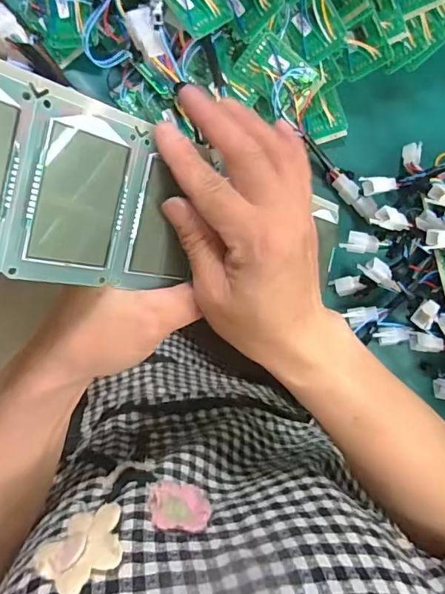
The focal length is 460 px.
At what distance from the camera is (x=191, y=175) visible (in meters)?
0.207

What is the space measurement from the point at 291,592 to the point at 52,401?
0.466ft

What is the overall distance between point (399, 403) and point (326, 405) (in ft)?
0.160

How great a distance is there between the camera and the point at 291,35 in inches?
16.34

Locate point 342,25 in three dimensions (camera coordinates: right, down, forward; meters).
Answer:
(0.113, -0.257, 0.410)

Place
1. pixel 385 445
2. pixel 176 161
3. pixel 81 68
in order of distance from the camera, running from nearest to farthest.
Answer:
pixel 176 161 < pixel 385 445 < pixel 81 68

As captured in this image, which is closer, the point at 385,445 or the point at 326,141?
the point at 385,445

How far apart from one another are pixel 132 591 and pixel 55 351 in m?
0.109

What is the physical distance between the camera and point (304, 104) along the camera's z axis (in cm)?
44.3

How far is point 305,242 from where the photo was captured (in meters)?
0.216

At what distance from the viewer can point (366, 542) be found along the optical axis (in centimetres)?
23.9

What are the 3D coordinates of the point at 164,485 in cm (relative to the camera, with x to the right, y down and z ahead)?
(-3.2, 10.5, 26.7)

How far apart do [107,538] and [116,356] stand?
0.080 meters

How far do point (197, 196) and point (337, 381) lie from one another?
0.121 m

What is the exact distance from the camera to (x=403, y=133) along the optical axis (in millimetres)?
514

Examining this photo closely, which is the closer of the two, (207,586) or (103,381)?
(207,586)

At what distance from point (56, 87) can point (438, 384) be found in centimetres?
45.9

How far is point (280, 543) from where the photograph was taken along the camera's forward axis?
0.234m

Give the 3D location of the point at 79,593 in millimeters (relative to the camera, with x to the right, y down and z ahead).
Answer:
(-58, 121, 201)

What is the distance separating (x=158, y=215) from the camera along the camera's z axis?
224 mm

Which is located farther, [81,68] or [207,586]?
[81,68]

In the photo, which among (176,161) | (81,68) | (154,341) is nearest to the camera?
(176,161)

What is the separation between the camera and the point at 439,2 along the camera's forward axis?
1.430 feet
